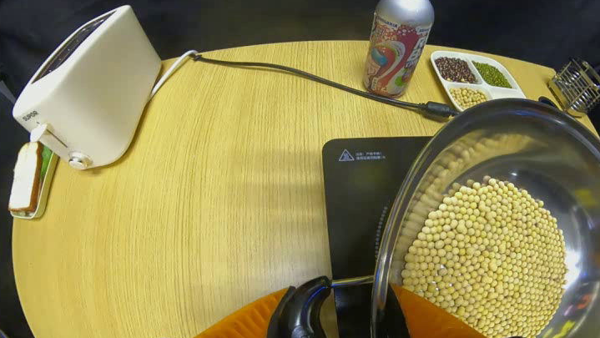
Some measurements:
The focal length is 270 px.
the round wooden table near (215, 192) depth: 27.5 cm
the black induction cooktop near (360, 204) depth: 19.9 cm
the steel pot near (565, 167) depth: 14.6 cm
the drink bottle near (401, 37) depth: 22.8 cm
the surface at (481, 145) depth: 15.9 cm
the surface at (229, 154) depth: 29.6 cm
